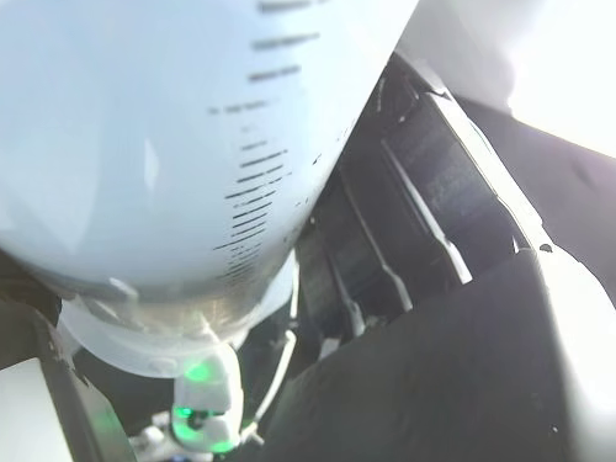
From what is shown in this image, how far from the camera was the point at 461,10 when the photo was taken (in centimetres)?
37.2

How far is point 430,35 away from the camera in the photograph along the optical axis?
0.404 metres

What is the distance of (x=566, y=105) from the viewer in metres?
0.394

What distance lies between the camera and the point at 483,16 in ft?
1.202

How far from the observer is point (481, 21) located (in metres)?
0.371

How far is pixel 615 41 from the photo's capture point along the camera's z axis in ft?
1.096

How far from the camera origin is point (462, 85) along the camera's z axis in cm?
42.6
